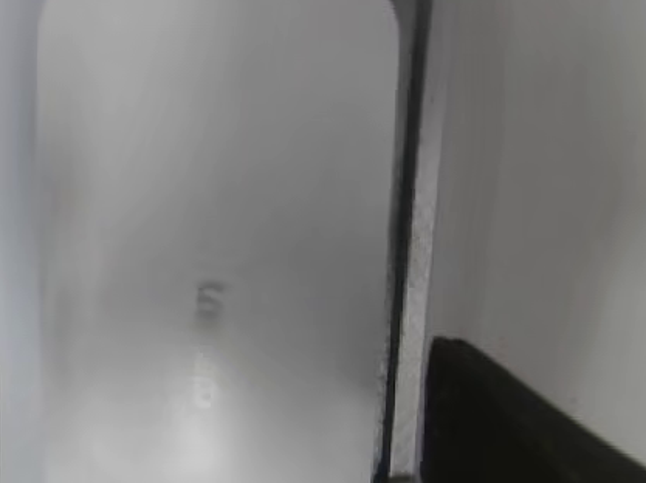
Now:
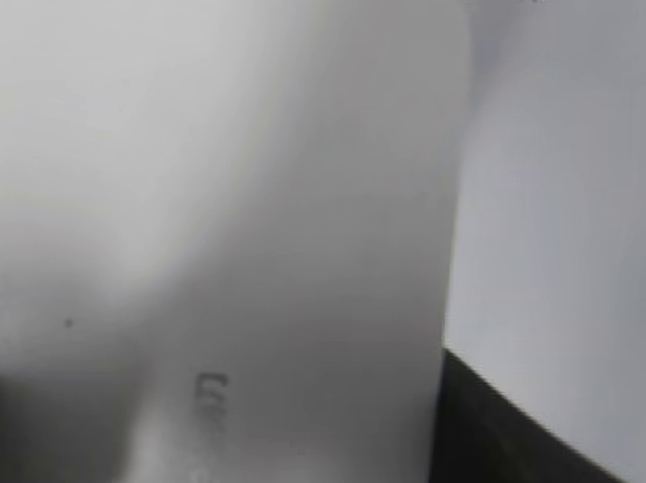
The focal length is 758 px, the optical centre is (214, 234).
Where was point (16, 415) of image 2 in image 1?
moved
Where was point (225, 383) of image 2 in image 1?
moved
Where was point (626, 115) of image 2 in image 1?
out of view
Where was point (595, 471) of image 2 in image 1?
on the gripper
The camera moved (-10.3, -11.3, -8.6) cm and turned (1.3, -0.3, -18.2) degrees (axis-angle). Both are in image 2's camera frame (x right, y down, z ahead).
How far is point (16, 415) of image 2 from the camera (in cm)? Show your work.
In image 1: it moved, so can't triangulate
Estimated depth ≈ 10.3 cm
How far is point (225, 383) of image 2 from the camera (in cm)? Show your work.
In image 1: it moved, so can't triangulate
Estimated depth ≈ 9.9 cm
